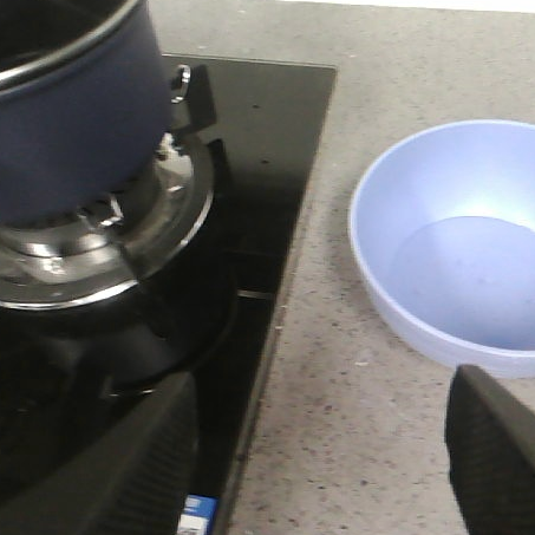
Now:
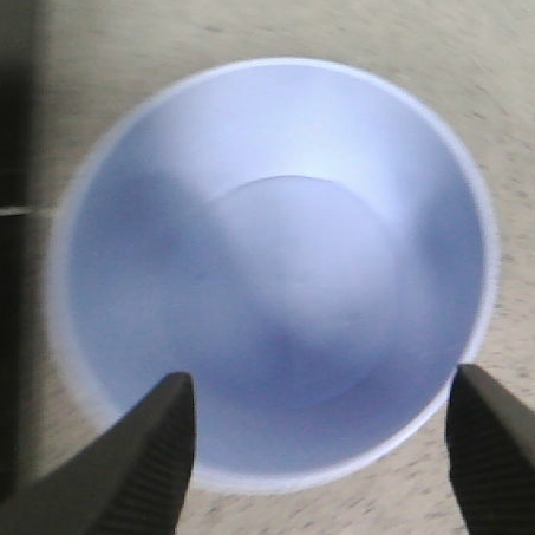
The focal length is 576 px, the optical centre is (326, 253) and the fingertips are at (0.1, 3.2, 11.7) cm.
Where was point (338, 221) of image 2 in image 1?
[523, 253]
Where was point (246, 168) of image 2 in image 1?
[458, 204]
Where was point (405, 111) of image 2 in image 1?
out of view
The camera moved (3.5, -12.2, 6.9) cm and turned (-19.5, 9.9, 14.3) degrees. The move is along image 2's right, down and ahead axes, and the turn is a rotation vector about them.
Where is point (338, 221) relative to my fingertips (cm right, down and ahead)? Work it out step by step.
In image 1: (523, 253)
Lens distortion: small
Corrected for the turn = (523, 253) rotated by (19.5, -9.9, -14.3) degrees = (396, 16)
Disparity in y = 16 - 221 = -205 px
Pixels from centre = 16 - 253 = -237 px
Depth = (focal length · move down - pixels from centre · move ahead) / disparity = (576 · (-12.2) - (-237) · 6.9) / (-205) = (-7027.2 - (-1635.3)) / (-205) = -5391.9 / (-205) = 26.3 cm
Right of the camera = (x - centre x) · depth / focal length = (338 - 326) · 26.3 / 576 = 0.5 cm
Down from the camera = (y - centre y) · depth / focal length = (221 - 253) · 26.3 / 576 = -1.5 cm
Offset = (right, down, depth) - fingertips = (0.5, -1.5, 26.3) - (0.1, 3.2, 11.7) = (0.4, -4.7, 14.6) cm
If I closed now, would that point be between the fingertips? no
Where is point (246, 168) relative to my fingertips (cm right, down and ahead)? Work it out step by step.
In image 1: (458, 204)
Lens distortion: small
Corrected for the turn = (458, 204) rotated by (19.5, -9.9, -14.3) degrees = (321, -25)
Disparity in y = -25 - 168 = -193 px
Pixels from centre = -25 - 253 = -278 px
Depth = (focal length · move down - pixels from centre · move ahead) / disparity = (576 · (-12.2) - (-278) · 6.9) / (-193) = (-7027.2 - (-1918.2)) / (-193) = -5109 / (-193) = 26.5 cm
Right of the camera = (x - centre x) · depth / focal length = (246 - 326) · 26.5 / 576 = -3.7 cm
Down from the camera = (y - centre y) · depth / focal length = (168 - 253) · 26.5 / 576 = -3.9 cm
Offset = (right, down, depth) - fingertips = (-3.7, -3.9, 26.5) - (0.1, 3.2, 11.7) = (-3.8, -7.1, 14.8) cm
If I closed now, would that point be between the fingertips? no
